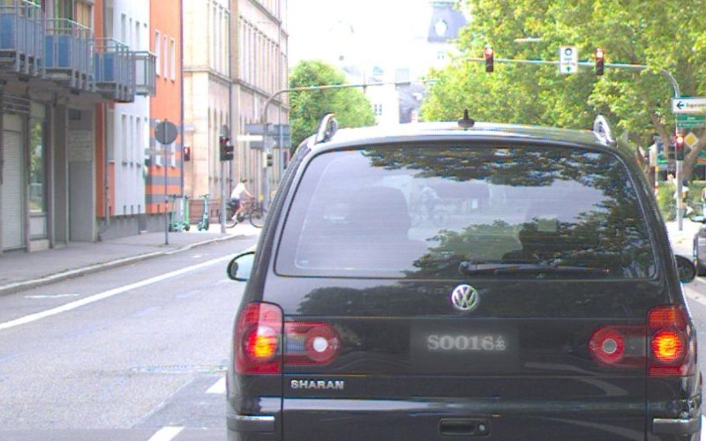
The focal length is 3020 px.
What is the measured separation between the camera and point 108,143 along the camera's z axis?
7770cm

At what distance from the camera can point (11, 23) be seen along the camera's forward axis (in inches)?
2126

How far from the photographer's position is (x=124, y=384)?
22.3 meters

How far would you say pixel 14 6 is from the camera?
6067 centimetres

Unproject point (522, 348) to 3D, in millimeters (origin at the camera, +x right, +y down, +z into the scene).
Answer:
(574, 432, 10223)

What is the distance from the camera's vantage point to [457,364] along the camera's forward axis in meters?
10.2

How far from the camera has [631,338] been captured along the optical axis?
33.5 feet

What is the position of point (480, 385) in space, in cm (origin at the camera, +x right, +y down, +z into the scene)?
(43, 55, 1018)

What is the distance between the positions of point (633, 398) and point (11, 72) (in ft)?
162

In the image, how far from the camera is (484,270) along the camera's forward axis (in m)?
10.3

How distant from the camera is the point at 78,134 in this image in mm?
69859

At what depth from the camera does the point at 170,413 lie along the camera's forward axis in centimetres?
1961

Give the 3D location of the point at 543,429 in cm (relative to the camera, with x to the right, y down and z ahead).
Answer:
(64, 70, 1019)
